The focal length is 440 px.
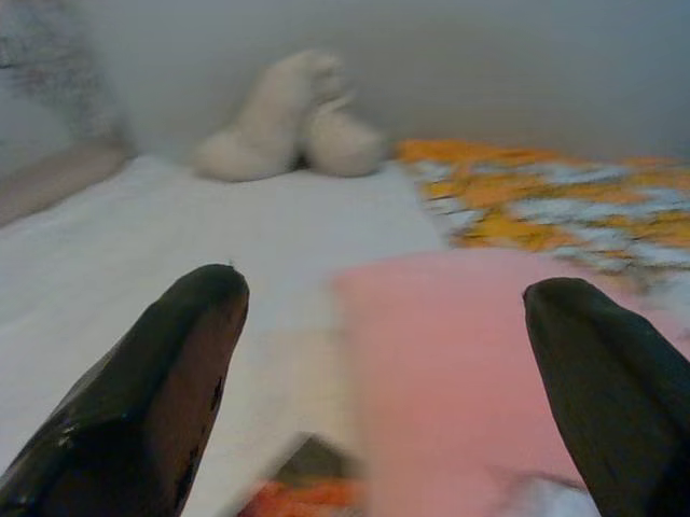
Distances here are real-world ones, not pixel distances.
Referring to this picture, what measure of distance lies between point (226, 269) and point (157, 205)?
87.5cm

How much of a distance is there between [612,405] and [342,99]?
1.09m

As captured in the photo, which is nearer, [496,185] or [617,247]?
[617,247]

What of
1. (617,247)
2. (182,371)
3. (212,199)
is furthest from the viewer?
(212,199)

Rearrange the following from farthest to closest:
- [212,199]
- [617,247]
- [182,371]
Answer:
[212,199]
[617,247]
[182,371]

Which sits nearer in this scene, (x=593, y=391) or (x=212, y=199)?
(x=593, y=391)

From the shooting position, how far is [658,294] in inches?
21.58

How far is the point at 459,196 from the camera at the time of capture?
90.5 centimetres

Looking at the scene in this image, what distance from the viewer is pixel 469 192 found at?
929mm

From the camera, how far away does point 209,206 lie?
34.63 inches

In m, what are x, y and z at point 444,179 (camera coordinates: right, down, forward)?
(0.221, -0.187, 1.006)

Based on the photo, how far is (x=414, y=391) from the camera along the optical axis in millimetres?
252

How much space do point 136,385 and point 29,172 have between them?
3.510 ft

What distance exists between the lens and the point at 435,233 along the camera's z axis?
0.77 m

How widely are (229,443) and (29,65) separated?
0.99m

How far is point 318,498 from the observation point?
1.037ft

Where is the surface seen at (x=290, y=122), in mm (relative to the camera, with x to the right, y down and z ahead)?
(-138, -336, 1062)

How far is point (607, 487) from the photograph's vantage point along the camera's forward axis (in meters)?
0.07

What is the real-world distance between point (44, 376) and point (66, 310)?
131 millimetres

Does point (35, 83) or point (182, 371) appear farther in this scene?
point (35, 83)

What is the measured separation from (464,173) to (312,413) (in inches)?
31.08

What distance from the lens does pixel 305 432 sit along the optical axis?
37.8 cm

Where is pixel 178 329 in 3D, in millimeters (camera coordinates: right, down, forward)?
(-27, 11, 71)
